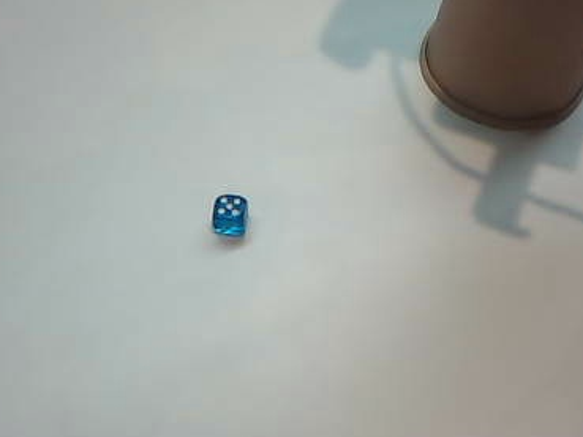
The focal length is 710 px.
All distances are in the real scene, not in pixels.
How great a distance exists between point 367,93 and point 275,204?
0.227 feet

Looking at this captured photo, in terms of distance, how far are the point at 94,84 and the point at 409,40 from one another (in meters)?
0.14

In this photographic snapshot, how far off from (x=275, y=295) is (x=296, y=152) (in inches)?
2.56

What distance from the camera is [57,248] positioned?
0.864 feet

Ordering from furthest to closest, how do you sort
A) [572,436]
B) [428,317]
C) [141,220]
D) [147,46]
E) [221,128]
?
1. [147,46]
2. [221,128]
3. [141,220]
4. [428,317]
5. [572,436]

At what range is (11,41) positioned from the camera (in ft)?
1.05

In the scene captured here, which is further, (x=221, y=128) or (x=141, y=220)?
(x=221, y=128)

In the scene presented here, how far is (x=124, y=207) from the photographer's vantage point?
27.3cm

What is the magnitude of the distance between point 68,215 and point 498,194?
16.4cm

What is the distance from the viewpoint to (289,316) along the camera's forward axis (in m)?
0.25

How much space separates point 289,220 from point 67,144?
0.313 feet

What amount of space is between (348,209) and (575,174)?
0.09 meters

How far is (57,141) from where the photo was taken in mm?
291

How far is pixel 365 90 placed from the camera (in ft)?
1.01

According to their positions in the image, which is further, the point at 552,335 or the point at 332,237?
the point at 332,237

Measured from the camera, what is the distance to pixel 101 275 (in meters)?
0.26

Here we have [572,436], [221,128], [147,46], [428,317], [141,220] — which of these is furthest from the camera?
[147,46]

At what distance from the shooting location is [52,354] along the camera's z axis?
241 mm

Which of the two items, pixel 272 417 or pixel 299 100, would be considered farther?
pixel 299 100

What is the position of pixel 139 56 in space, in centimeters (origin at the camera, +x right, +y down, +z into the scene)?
(-6.6, -7.1, 31.7)

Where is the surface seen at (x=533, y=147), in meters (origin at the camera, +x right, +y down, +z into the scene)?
(0.099, -0.029, 0.290)

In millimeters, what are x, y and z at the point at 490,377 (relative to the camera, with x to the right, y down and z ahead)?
(66, 53, 236)

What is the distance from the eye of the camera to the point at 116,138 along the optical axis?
29.2cm
